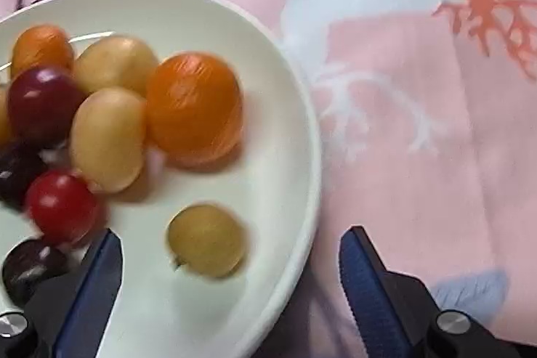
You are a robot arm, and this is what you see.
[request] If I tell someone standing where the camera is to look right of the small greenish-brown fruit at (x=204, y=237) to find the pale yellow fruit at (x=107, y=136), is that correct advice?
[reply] No
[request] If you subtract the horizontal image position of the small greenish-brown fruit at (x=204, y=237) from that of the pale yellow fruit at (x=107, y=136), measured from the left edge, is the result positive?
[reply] No
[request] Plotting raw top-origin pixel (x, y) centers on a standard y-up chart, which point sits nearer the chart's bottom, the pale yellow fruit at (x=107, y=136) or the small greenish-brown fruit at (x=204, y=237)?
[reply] The pale yellow fruit
